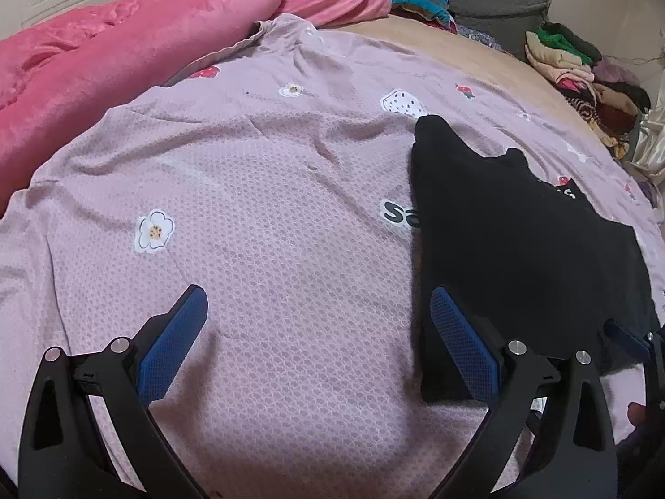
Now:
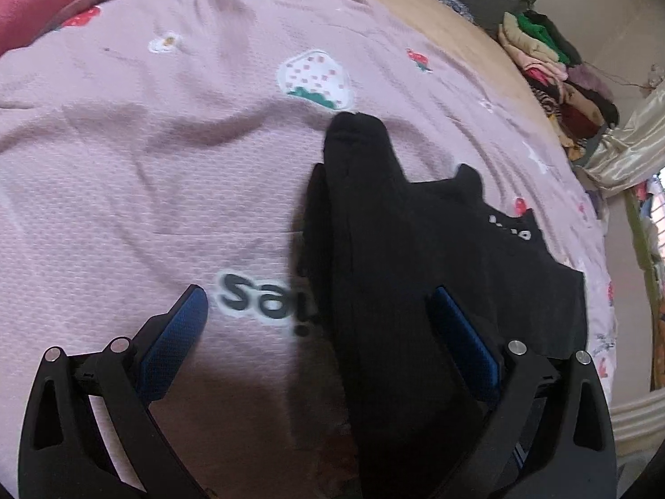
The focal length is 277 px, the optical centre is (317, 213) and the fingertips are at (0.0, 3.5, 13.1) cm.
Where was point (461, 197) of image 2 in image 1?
[512, 165]
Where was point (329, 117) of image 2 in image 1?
[416, 121]
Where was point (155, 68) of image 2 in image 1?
[294, 105]
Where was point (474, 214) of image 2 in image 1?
[523, 175]
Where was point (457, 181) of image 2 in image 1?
[508, 156]
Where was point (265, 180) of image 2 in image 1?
[394, 158]
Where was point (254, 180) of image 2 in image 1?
[388, 157]
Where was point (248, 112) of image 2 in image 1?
[377, 120]
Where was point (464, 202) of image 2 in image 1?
[514, 168]
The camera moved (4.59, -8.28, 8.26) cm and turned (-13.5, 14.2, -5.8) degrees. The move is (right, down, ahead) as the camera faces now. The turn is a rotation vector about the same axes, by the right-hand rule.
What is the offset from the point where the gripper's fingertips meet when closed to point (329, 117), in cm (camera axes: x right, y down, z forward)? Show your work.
Match in image 1: (416, 121)
Lens distortion: too large to triangulate
Depth ~ 17.6 cm
Right of the camera ~ 0.8 cm
Down from the camera ~ -6.4 cm
From the fingertips = (right, down, depth) - fingertips = (0.8, -6.4, 17.6) - (0.0, 3.5, 13.1) = (0.8, -9.9, 4.5) cm
Would closing now pinch that exact spot? no
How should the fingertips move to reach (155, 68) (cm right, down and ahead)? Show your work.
Match in image 1: (294, 105)
Lens distortion: too large to triangulate
Depth ~ 16.4 cm
Right of the camera ~ -12.4 cm
Down from the camera ~ -11.1 cm
From the fingertips = (right, down, depth) - fingertips = (-12.4, -11.1, 16.4) - (0.0, 3.5, 13.1) = (-12.4, -14.6, 3.3) cm
Would closing now pinch that exact spot? no
